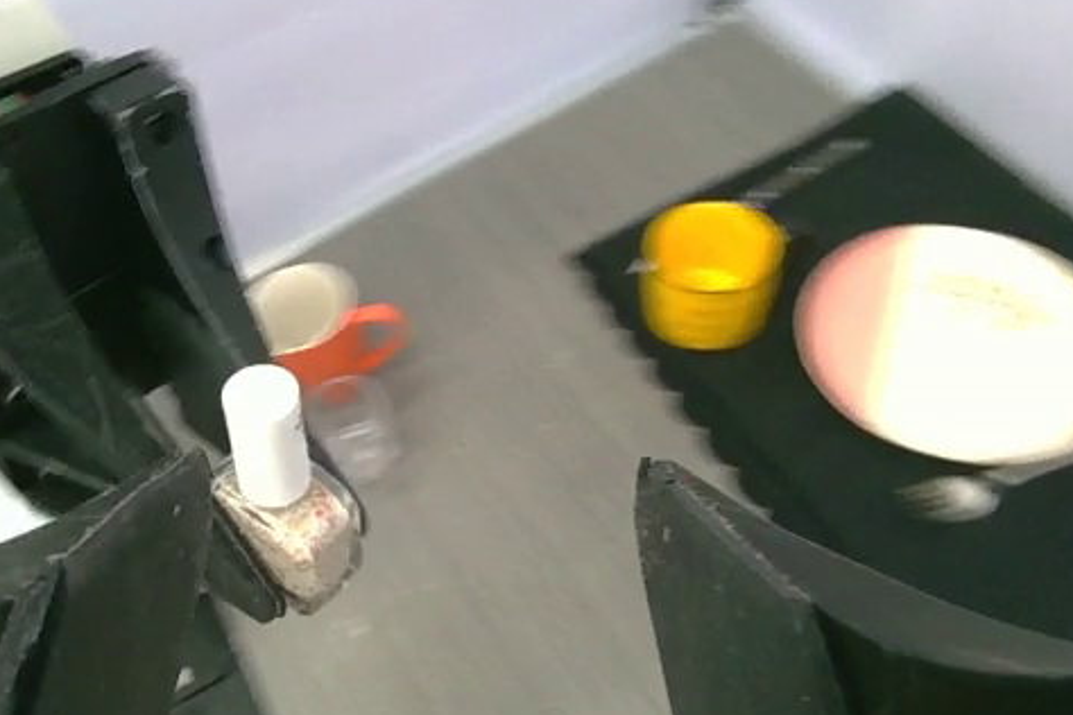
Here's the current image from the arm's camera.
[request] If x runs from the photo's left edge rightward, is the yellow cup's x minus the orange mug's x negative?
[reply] no
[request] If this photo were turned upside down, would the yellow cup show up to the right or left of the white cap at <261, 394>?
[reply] left
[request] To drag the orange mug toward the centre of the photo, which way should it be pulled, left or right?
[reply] right
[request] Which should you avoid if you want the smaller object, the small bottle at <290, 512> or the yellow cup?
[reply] the yellow cup
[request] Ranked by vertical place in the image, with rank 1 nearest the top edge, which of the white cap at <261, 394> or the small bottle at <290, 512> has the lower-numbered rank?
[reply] the white cap
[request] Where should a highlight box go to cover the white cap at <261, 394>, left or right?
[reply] left
